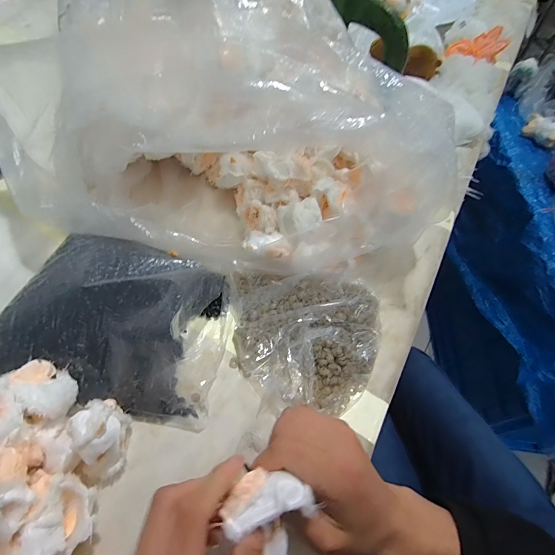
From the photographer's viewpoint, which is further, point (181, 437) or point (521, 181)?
point (521, 181)

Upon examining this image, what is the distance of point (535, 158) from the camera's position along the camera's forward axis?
2.888 ft

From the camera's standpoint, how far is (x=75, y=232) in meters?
0.40

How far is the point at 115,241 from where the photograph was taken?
39.0cm

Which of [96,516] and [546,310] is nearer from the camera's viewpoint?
[96,516]

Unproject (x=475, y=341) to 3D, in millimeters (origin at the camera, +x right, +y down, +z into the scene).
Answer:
(580, 189, 973)

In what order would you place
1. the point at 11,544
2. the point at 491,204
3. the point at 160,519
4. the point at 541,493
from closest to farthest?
the point at 160,519, the point at 11,544, the point at 541,493, the point at 491,204

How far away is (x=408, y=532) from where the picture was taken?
0.25 meters

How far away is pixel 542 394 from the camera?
0.65 metres

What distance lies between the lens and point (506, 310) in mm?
789

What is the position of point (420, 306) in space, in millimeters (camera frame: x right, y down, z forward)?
(178, 36, 412)

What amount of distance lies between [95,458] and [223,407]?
0.369ft

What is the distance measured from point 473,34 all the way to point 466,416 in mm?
795

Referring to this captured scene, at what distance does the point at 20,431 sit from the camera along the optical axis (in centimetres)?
25.9

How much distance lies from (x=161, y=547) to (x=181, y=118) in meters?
0.41

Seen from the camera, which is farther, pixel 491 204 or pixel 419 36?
pixel 491 204

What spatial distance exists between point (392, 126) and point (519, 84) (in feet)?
3.17

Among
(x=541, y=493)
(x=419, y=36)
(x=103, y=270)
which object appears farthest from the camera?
(x=419, y=36)

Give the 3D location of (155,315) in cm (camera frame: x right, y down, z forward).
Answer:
(-11.4, 3.5, 31.1)

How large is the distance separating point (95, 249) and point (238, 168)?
204mm

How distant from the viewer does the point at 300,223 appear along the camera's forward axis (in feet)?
1.25

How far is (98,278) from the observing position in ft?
1.14

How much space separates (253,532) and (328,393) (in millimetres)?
153
